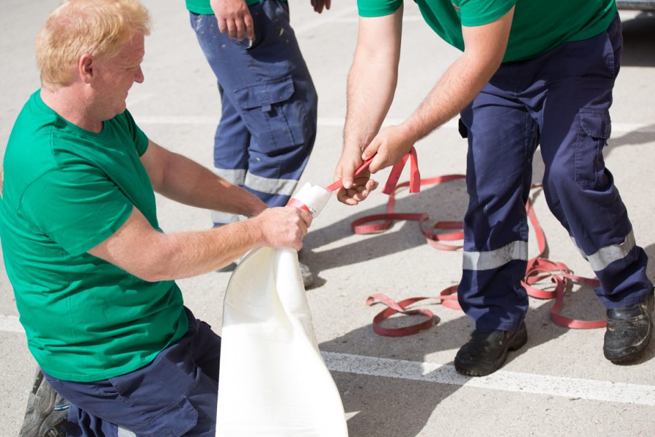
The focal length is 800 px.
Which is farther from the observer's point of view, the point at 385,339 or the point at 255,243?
the point at 385,339

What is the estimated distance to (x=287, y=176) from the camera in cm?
419

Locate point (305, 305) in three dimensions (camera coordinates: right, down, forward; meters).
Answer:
(-0.08, 0.30, 2.75)

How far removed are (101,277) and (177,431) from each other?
0.56 metres

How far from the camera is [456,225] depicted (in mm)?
4555

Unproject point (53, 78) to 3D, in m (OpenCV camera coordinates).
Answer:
(-0.79, -0.41, 2.34)

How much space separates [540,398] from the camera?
305 cm

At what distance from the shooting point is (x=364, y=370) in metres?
3.34

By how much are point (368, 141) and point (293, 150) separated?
1.12 metres

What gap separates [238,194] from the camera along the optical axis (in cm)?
302

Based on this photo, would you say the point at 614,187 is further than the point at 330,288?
No

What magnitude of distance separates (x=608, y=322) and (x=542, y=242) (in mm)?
924

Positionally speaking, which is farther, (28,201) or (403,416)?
(403,416)

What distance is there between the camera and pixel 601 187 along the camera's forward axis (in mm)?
3049

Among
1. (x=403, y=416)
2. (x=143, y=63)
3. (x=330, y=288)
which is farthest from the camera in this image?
(x=143, y=63)

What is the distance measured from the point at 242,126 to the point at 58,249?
206 centimetres

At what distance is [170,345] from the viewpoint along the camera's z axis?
267cm

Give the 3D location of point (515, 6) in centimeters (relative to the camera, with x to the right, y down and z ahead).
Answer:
(68, -77, 292)

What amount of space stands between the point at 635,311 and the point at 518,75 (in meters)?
1.07

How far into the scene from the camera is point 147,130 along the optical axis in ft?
21.8

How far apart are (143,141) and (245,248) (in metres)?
0.62

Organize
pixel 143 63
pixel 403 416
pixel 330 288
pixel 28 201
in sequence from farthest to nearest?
pixel 143 63 → pixel 330 288 → pixel 403 416 → pixel 28 201

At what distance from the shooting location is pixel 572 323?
3.47 m
